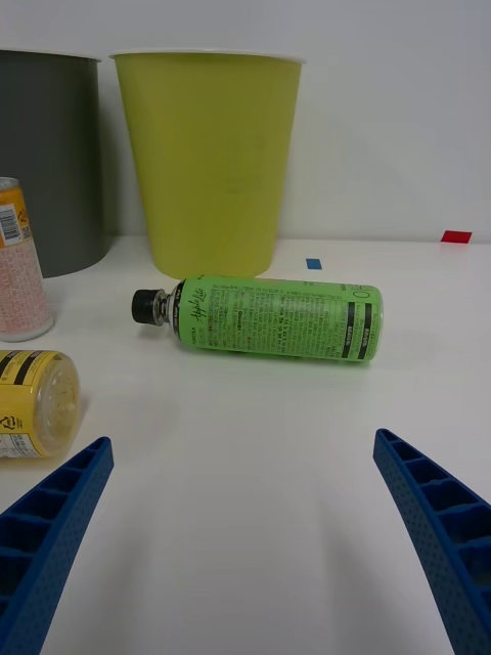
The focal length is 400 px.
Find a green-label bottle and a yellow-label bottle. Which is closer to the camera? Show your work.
Green-label bottle: pixel (269, 316), depth ≈ 31.3 cm
Yellow-label bottle: pixel (34, 401), depth ≈ 21.6 cm
Compare the depths: 21.6 < 31.3
Closer: yellow-label bottle
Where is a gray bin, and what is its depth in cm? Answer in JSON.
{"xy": [46, 160], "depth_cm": 42.0}
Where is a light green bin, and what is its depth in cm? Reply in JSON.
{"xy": [209, 160], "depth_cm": 39.7}
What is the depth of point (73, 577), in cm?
18.9
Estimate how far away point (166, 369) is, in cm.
33.0
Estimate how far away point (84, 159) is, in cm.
45.7
